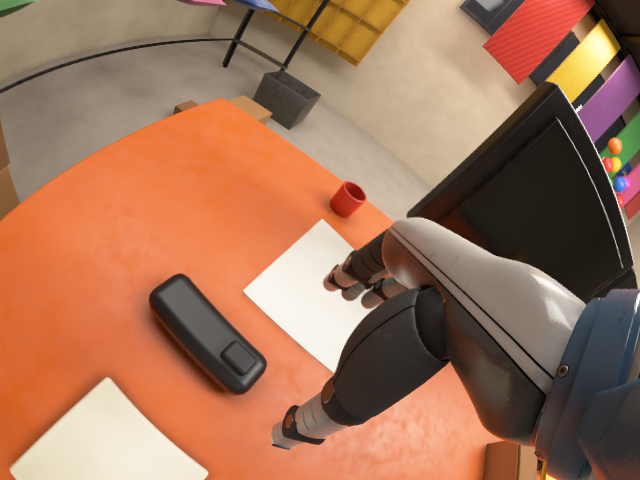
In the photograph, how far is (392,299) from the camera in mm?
108

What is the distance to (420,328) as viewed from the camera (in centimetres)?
9.2

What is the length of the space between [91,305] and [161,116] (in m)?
2.065

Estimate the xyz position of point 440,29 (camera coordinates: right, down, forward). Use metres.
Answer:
(1.615, -2.821, 2.496)

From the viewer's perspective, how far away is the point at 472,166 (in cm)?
41.6

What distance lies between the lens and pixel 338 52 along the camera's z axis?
292.1 cm

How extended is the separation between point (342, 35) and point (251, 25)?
1.586 m

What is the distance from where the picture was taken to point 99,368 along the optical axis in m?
0.220

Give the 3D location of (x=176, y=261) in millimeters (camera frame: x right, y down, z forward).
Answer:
(-222, 33, 368)

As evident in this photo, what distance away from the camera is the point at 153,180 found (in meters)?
0.419

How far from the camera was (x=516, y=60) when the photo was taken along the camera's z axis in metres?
2.003

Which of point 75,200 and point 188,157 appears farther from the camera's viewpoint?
point 188,157

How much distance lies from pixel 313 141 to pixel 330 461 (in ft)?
9.204

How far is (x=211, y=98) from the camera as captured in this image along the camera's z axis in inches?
87.36

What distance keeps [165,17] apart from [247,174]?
12.872ft

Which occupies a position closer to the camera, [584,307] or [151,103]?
[584,307]

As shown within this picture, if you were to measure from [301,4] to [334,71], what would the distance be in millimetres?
1143

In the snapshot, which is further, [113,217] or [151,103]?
[151,103]

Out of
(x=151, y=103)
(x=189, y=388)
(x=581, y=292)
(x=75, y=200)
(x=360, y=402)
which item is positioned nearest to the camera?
(x=360, y=402)

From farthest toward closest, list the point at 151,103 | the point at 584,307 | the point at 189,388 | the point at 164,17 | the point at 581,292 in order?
the point at 164,17, the point at 151,103, the point at 581,292, the point at 189,388, the point at 584,307

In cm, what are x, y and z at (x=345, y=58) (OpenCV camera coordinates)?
(34.0, -242.3, 295.2)

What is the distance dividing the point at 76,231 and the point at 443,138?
163.55 inches

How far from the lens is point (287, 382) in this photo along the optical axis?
35.4 cm
